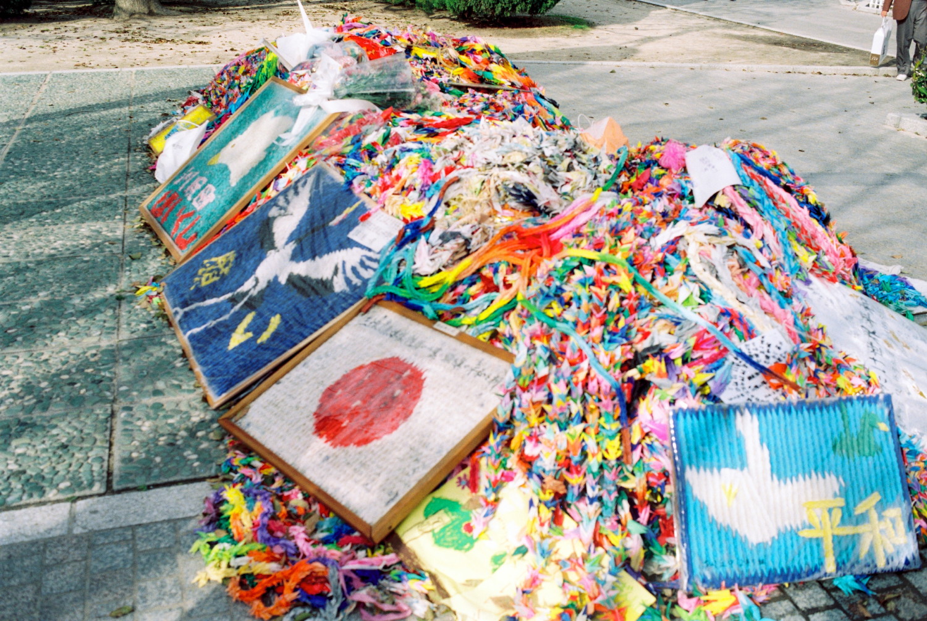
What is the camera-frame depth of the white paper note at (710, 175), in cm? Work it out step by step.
Edge pixels: (695, 148), (718, 191)
Real span across the line of sight ≈ 23.1 cm
Span in pixels = √((718 − 695)² + (191 − 148)²) = 49 px
Focal length ≈ 730 px
Distance from the camera = focal length × real span / span in pixels = 730 × 23.1 / 49 = 344.1 cm
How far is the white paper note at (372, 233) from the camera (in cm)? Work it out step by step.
Edge pixels: (347, 236), (404, 224)
Real span across the line of sight ≈ 29.0 cm
Span in pixels = √((404 − 347)² + (236 − 224)²) = 58 px
Distance from the camera = focal length × real span / span in pixels = 730 × 29.0 / 58 = 365.0 cm
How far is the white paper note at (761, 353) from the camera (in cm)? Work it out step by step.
Edge pixels: (773, 328), (772, 402)
Real span across the line of sight ≈ 26.9 cm
Span in pixels = √((773 − 772)² + (402 − 328)²) = 74 px
Distance from the camera = focal length × real span / span in pixels = 730 × 26.9 / 74 = 265.4 cm
